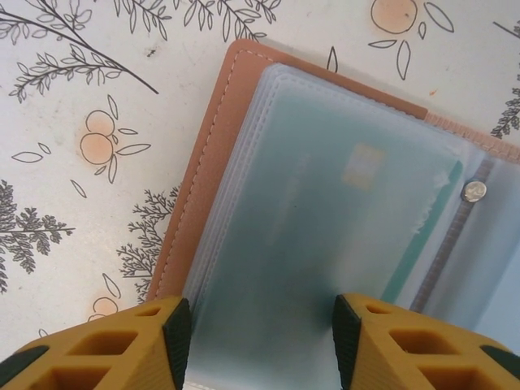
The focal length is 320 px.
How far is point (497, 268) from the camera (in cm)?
9.9
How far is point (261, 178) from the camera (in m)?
0.089
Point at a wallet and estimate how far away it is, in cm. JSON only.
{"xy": [327, 187], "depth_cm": 8.8}
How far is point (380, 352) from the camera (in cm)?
6.1
